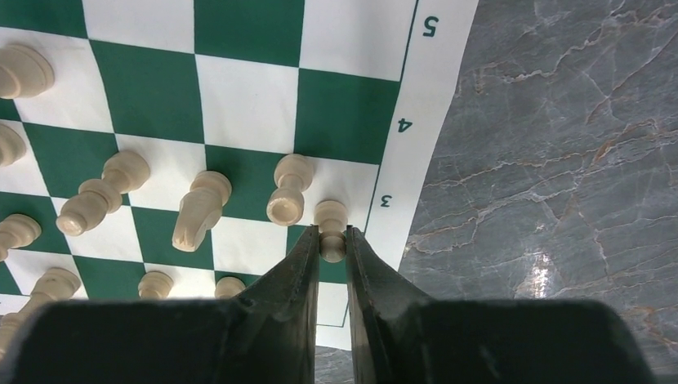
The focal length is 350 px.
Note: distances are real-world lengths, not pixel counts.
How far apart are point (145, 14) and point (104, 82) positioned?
0.032 metres

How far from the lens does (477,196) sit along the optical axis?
0.160m

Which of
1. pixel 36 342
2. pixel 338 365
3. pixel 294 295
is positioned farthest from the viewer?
pixel 338 365

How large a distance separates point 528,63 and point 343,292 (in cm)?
13.9

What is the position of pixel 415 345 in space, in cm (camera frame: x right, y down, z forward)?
(0.8, 1.6, 3.8)

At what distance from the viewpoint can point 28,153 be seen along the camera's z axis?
14.9 centimetres

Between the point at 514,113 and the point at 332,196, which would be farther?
the point at 332,196

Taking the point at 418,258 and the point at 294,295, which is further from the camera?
the point at 418,258

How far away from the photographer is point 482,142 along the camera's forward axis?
14.6 cm

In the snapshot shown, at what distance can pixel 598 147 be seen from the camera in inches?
5.75

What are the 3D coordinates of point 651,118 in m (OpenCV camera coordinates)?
(0.124, -0.029, 0.139)

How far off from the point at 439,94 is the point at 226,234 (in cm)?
11.6

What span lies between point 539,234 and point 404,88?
0.339 ft

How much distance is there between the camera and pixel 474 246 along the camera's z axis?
176 mm

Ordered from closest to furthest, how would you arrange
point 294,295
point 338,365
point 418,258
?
1. point 294,295
2. point 418,258
3. point 338,365

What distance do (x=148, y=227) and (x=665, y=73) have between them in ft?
0.741

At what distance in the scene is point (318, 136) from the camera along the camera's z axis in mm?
143

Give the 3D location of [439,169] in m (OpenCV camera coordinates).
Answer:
(0.043, -0.010, 0.152)

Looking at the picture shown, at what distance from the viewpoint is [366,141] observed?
0.472ft

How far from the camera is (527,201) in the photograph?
0.161 meters

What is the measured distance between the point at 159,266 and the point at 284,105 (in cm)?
11.5

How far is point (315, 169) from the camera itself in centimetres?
15.1

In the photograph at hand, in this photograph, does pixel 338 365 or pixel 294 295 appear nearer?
pixel 294 295
